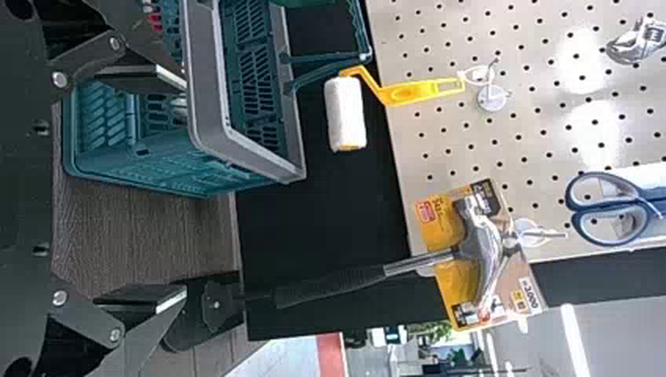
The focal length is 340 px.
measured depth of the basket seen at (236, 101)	519 mm
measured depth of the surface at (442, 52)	550 mm
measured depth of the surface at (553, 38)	508 mm
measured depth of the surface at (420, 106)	538 mm
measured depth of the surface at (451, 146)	521 mm
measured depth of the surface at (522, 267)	400 mm
